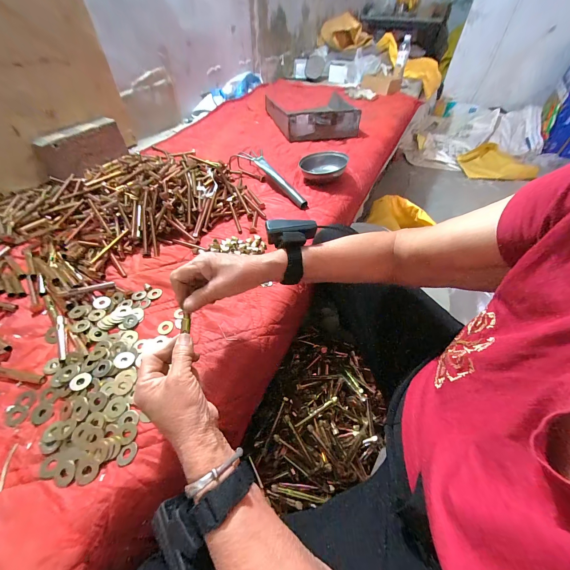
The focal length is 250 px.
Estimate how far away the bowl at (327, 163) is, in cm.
72.5
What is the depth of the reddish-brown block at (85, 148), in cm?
75.1
